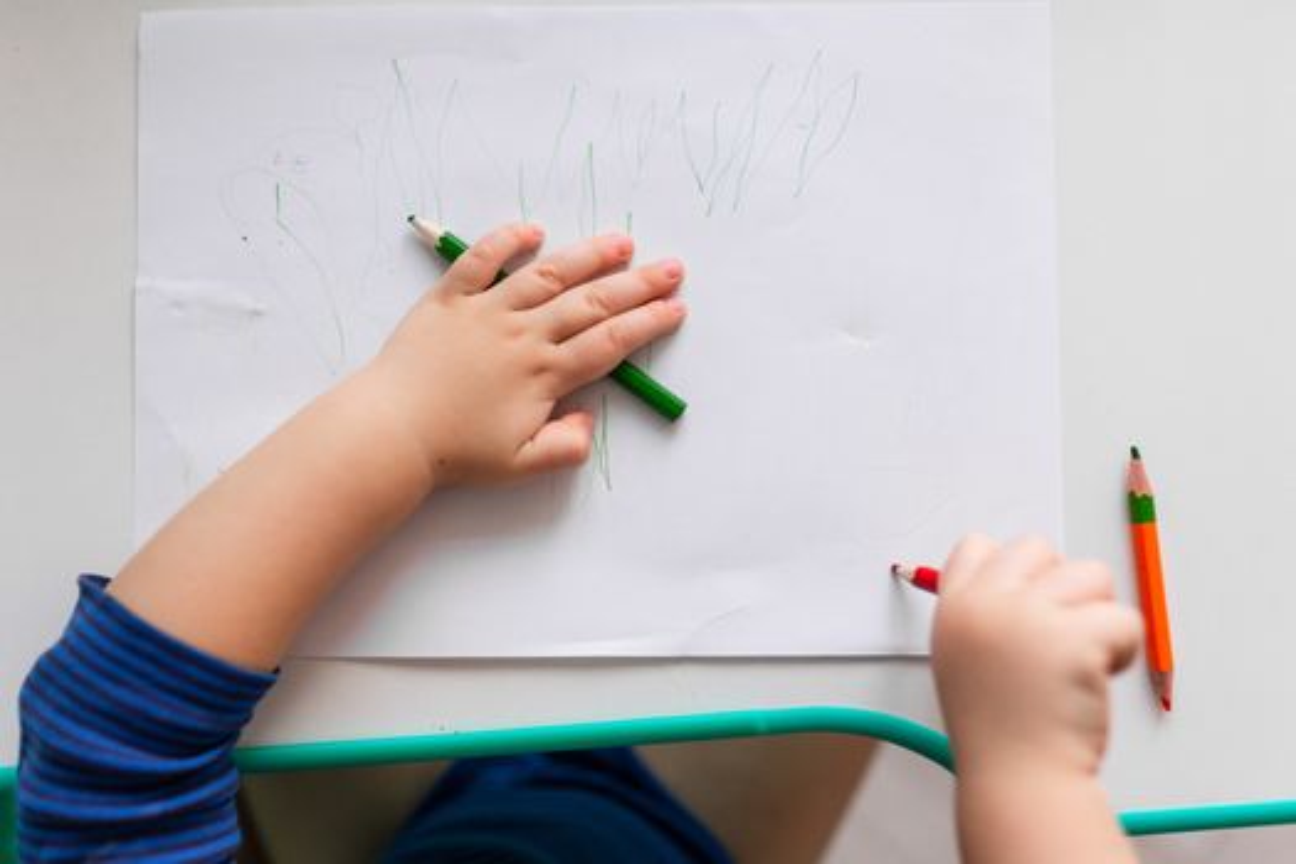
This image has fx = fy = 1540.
<question>Give the depth of the orange colored pencil at pixel (1151, 581) relative to the camera. Round it. Tell me briefly.</question>
<answer>Depth: 20 in.</answer>
<question>How far away from the viewer does the green colored pencil at pixel (618, 373) sit? Round it. Tell me briefly.</question>
<answer>20 in, roughly.</answer>
<question>Going by actual dimensions, which is the bigger object here, the green colored pencil at pixel (618, 373) or the orange colored pencil at pixel (1151, 581)? Tell me briefly.</question>
<answer>the green colored pencil</answer>
